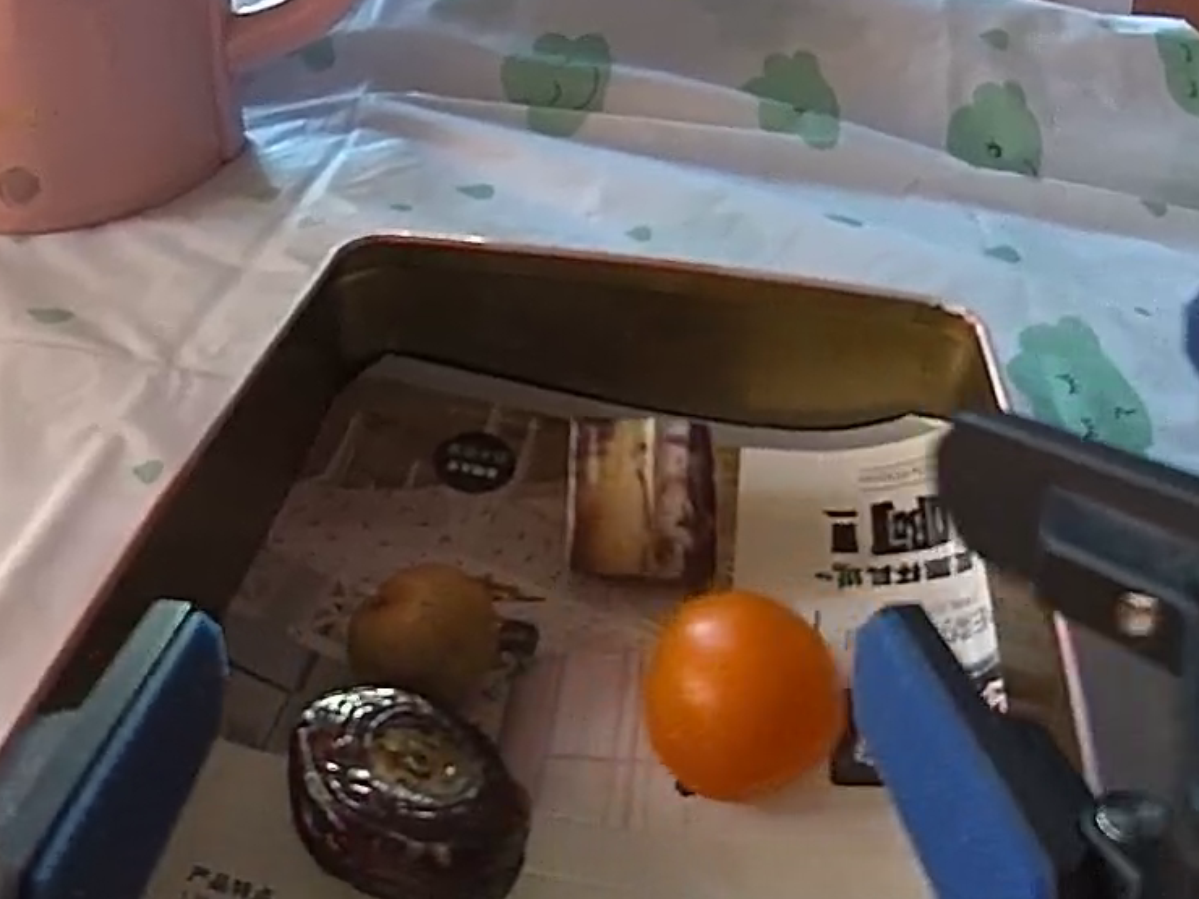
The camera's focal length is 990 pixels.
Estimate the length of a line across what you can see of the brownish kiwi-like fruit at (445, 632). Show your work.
Real size ≈ 2.7 cm
Opposite edges: (357, 608), (500, 648)
Size in the image = √((500 - 357)² + (648 - 608)²) = 148 px
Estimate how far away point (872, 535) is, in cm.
20.7
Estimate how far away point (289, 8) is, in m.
0.355
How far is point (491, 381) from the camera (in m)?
0.246
